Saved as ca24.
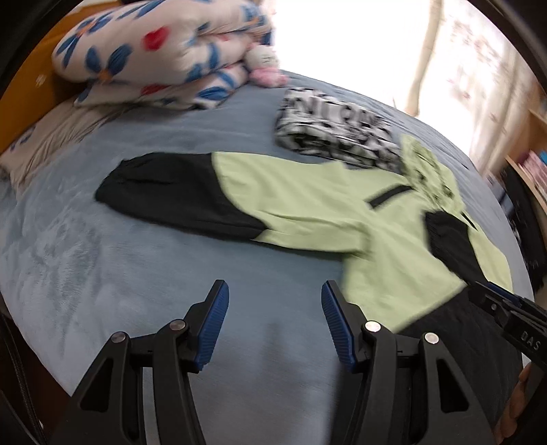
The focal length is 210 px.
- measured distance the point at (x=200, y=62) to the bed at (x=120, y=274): 0.472 metres.
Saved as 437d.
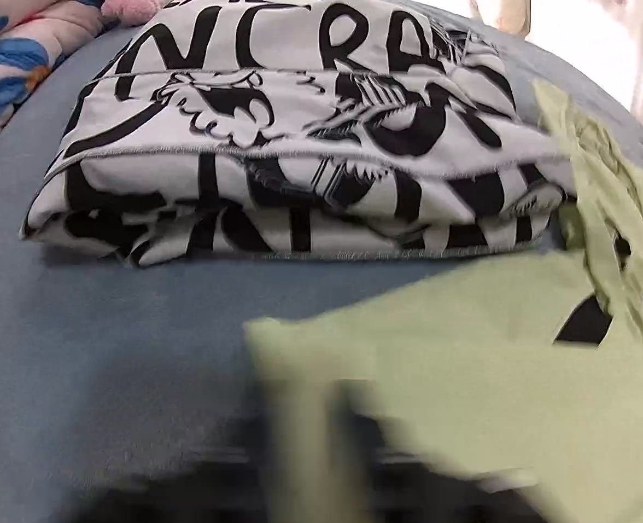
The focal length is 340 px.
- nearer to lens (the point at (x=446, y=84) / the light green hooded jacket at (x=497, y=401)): The light green hooded jacket at (x=497, y=401).
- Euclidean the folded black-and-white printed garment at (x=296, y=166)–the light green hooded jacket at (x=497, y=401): 0.127 metres.
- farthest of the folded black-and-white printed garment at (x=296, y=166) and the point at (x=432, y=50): The point at (x=432, y=50).
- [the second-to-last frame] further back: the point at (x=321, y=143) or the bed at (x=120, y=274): The point at (x=321, y=143).
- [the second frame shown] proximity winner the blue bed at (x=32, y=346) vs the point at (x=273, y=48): The blue bed at (x=32, y=346).
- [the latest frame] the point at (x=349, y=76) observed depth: 0.193 metres.
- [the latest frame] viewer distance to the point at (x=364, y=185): 0.133 metres.
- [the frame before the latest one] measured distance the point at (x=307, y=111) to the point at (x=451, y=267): 0.480 metres.
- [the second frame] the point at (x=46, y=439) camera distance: 0.089 metres.
